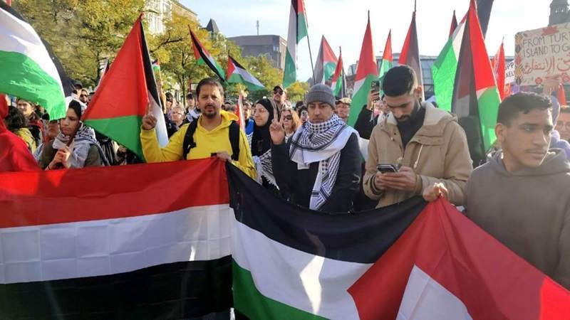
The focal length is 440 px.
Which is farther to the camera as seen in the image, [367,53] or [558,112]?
[367,53]

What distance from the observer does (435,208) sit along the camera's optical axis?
2.23 metres

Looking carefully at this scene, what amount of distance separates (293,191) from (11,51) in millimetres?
2400

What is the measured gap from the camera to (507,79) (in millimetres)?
12117

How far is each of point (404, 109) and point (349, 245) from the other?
913 mm

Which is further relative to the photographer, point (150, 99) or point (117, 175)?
point (150, 99)

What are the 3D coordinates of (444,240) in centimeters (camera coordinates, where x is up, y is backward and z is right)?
(-40, -216, 79)

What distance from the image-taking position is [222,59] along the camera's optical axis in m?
38.9

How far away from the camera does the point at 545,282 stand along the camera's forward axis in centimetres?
186

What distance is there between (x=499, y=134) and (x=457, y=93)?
192 cm

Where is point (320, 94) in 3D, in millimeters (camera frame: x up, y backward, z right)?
(522, -3494, 282)

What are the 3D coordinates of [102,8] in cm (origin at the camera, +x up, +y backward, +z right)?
(727, -2097, -878)

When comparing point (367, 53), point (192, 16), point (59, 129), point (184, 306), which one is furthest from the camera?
point (192, 16)

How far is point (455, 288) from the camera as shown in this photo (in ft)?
6.82

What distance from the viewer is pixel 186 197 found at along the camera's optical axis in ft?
10.1

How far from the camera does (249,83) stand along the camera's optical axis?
33.8ft

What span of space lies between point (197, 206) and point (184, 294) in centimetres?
60

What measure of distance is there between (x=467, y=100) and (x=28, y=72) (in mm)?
3669

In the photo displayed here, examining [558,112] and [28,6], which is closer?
[558,112]

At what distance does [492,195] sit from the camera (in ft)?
7.24

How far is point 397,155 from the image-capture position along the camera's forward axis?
2.83 m

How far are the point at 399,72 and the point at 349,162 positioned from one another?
886 mm

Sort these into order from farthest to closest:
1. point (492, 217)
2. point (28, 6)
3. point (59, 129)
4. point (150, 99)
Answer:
point (28, 6) → point (59, 129) → point (150, 99) → point (492, 217)
